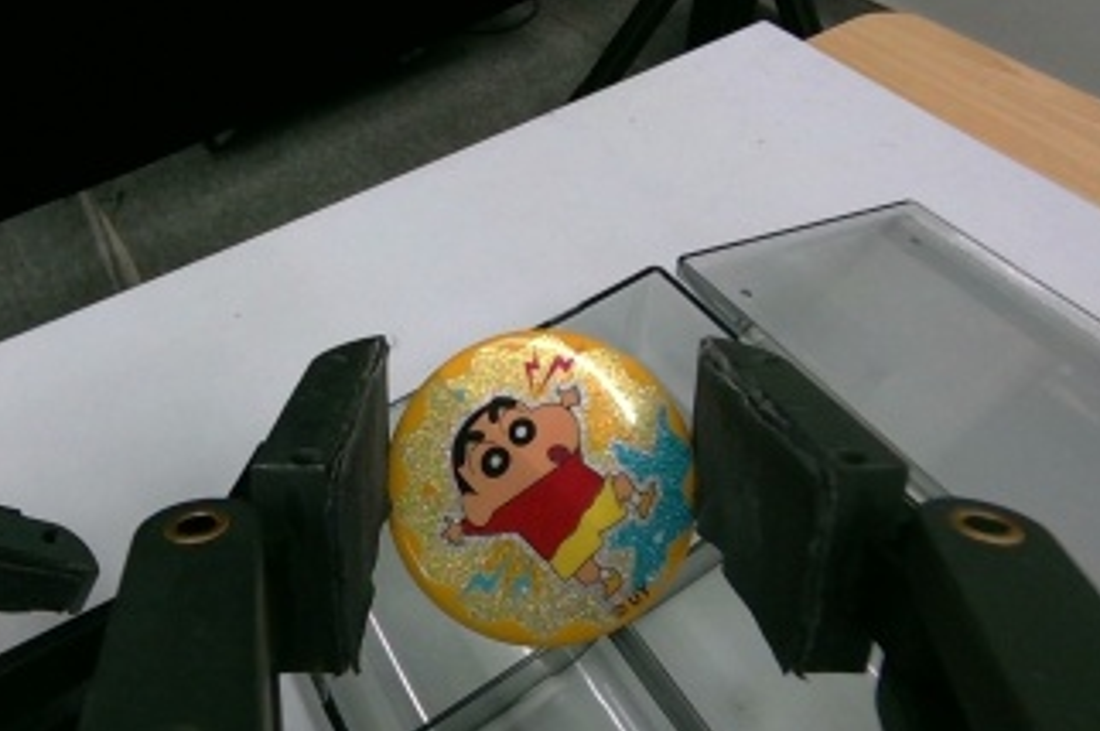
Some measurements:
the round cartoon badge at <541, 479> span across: 3.6 centimeters
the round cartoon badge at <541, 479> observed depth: 8.6 centimeters
